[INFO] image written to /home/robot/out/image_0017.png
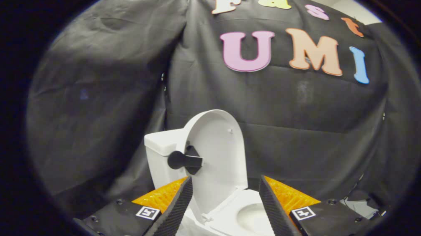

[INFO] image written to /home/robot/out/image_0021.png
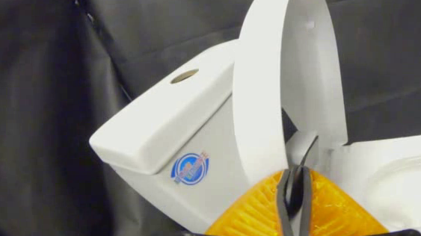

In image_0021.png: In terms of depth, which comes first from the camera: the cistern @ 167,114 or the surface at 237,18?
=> cistern @ 167,114
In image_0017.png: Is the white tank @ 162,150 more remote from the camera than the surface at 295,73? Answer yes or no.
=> no
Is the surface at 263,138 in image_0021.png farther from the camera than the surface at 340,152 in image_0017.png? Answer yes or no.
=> no
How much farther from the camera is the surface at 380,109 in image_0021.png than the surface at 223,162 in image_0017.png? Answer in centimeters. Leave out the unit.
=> 14.5
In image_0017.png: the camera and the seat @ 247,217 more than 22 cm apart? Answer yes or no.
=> yes
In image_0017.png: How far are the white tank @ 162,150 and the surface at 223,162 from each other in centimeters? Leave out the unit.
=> 28.4
